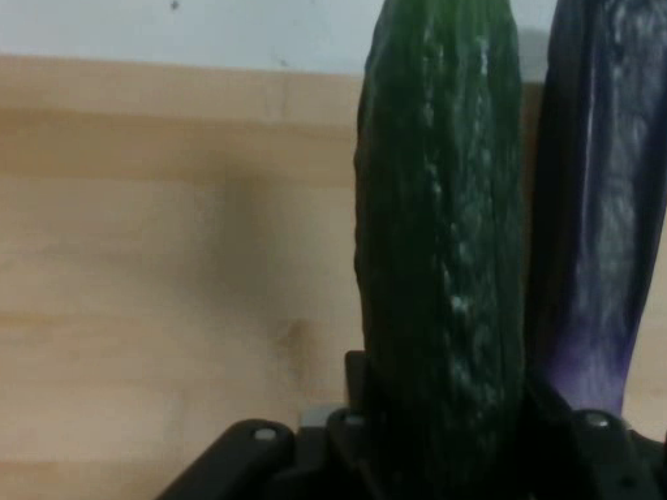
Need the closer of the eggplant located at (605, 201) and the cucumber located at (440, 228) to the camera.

The cucumber.

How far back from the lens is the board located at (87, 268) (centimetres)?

Around 27.0 centimetres.

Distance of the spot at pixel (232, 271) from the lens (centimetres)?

Around 27.4 centimetres.

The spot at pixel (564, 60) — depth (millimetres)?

Around 277 millimetres.

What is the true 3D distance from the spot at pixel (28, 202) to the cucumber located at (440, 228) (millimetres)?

Around 184 millimetres.

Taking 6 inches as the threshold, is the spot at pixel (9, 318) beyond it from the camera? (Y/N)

Y.

